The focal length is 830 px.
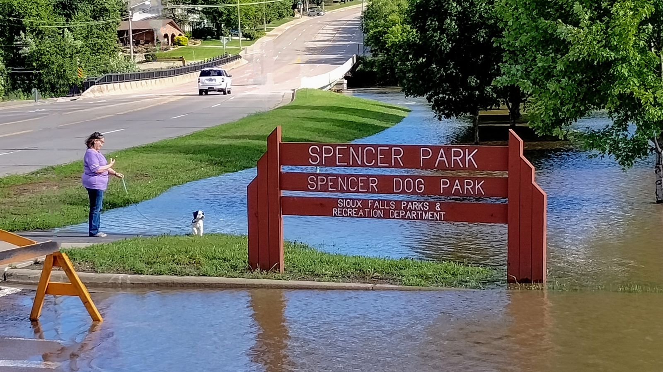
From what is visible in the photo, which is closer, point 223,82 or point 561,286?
point 561,286

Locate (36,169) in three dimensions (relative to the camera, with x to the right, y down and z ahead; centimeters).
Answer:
(-671, -38, 1880)

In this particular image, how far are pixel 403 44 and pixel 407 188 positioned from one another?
63.5 ft

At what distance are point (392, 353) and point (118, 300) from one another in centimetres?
311

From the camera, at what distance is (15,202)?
1413 cm

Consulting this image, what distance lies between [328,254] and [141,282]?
7.80 feet

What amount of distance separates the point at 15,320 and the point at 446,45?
61.0ft

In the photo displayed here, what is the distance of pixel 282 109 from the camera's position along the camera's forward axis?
3716 centimetres

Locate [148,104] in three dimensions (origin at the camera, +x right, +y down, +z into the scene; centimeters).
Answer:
(-997, -448, 4509)

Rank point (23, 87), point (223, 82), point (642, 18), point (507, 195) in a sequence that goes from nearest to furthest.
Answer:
1. point (507, 195)
2. point (642, 18)
3. point (223, 82)
4. point (23, 87)

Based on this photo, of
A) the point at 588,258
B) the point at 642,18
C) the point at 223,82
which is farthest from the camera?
the point at 223,82

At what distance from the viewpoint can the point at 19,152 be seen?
74.6 feet

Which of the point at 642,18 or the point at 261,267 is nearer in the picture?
the point at 261,267

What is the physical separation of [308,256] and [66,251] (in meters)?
2.85

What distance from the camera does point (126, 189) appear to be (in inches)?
587

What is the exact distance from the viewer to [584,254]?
33.2 ft

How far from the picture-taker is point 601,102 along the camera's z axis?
13.3 metres

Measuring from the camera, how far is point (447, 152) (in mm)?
7973

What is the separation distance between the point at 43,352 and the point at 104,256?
296cm

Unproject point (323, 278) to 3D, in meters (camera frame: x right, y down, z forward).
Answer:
(-0.08, 0.96, 8.54)

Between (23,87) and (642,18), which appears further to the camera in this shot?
(23,87)

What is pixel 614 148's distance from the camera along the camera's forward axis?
13758mm

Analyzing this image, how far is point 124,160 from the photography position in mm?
19547
